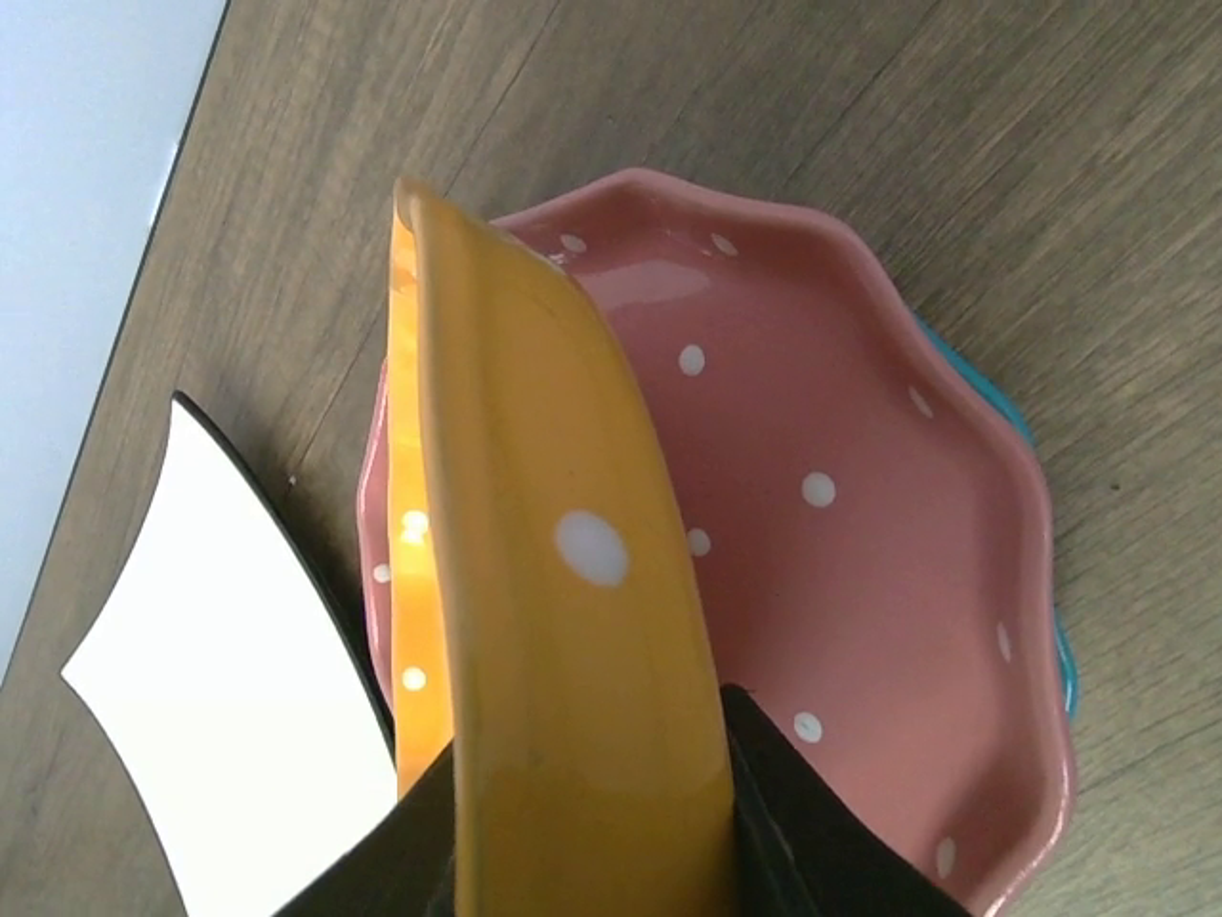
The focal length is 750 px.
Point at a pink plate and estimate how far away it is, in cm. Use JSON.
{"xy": [867, 514], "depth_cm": 14.7}
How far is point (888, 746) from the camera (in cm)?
14.4
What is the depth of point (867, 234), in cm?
17.3
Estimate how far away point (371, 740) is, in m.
0.264
